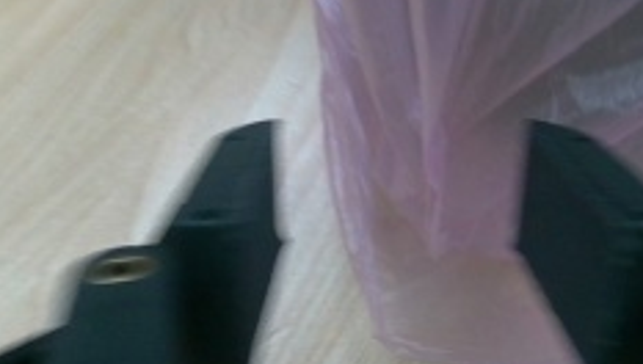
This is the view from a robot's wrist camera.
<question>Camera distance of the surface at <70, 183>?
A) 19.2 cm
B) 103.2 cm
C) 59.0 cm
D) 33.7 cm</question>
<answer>A</answer>
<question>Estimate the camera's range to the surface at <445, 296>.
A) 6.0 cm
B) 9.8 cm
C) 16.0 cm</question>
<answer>C</answer>
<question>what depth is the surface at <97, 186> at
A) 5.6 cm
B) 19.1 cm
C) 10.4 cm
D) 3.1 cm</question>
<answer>B</answer>
